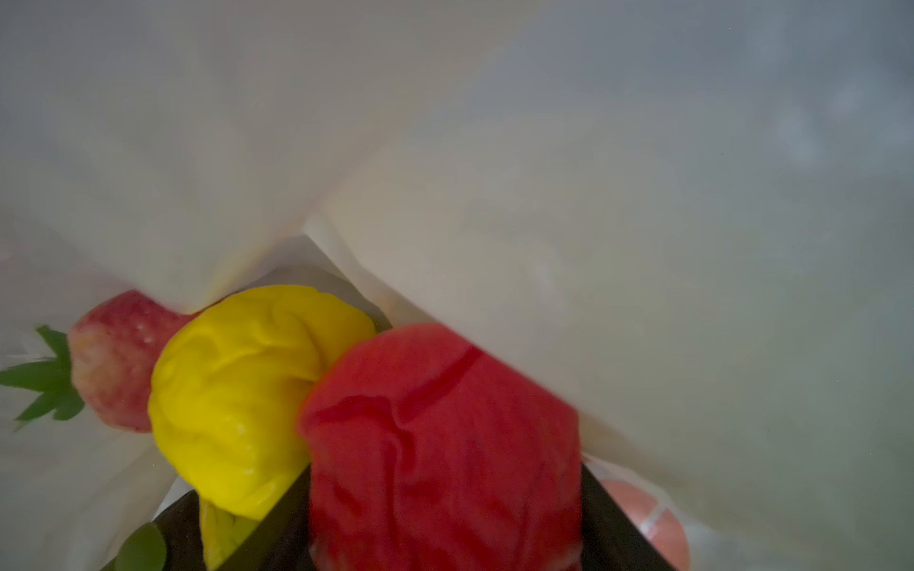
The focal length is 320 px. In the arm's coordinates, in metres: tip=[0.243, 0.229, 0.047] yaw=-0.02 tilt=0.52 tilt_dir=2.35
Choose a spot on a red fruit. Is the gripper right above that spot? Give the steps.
Red fruit: at (445, 410)
Spot straight below the gripper: (443, 459)
Offset right in the picture ~ 0.008 m
Offset up in the picture ~ 0.024 m
Picture right, in the arm's axes = (cos(yaw), sin(yaw)) = (cos(-0.02), sin(-0.02)) = (1.000, -0.020)
Picture up, in the arm's axes = (-sin(yaw), cos(yaw)) = (0.020, 1.000)
Move = offset right * picture right + offset up * picture up = 0.008 * (1.000, -0.020) + 0.024 * (0.020, 1.000) = (0.008, 0.024) m
Target = tip + move = (0.243, 0.229) + (0.008, 0.024) = (0.251, 0.253) m
Length of the move = sqrt(0.008**2 + 0.024**2) = 0.025 m
Lined up (within 0.02 m)? 0.025 >= 0.02, so no
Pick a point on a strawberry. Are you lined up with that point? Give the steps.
Strawberry: at (114, 360)
Spot straight below the gripper: (443, 459)
Offset right in the picture ~ -0.120 m
Offset up in the picture ~ 0.019 m
Picture right, in the arm's axes = (cos(yaw), sin(yaw)) = (cos(-0.02), sin(-0.02)) = (1.000, -0.020)
Picture up, in the arm's axes = (-sin(yaw), cos(yaw)) = (0.020, 1.000)
Move = offset right * picture right + offset up * picture up = -0.120 * (1.000, -0.020) + 0.019 * (0.020, 1.000) = (-0.120, 0.021) m
Target = tip + move = (0.243, 0.229) + (-0.120, 0.021) = (0.123, 0.250) m
Length of the move = sqrt((-0.120)**2 + 0.021**2) = 0.122 m
Lined up (within 0.02 m)? 0.122 >= 0.02, so no
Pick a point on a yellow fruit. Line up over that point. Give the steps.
Yellow fruit: at (237, 395)
Spot straight below the gripper: (443, 459)
Offset right in the picture ~ -0.047 m
Offset up in the picture ~ 0.022 m
Picture right, in the arm's axes = (cos(yaw), sin(yaw)) = (cos(-0.02), sin(-0.02)) = (1.000, -0.020)
Picture up, in the arm's axes = (-sin(yaw), cos(yaw)) = (0.020, 1.000)
Move = offset right * picture right + offset up * picture up = -0.047 * (1.000, -0.020) + 0.022 * (0.020, 1.000) = (-0.047, 0.023) m
Target = tip + move = (0.243, 0.229) + (-0.047, 0.023) = (0.196, 0.252) m
Length of the move = sqrt((-0.047)**2 + 0.023**2) = 0.052 m
Lined up before the move (within 0.02 m)? 0.052 >= 0.02, so no
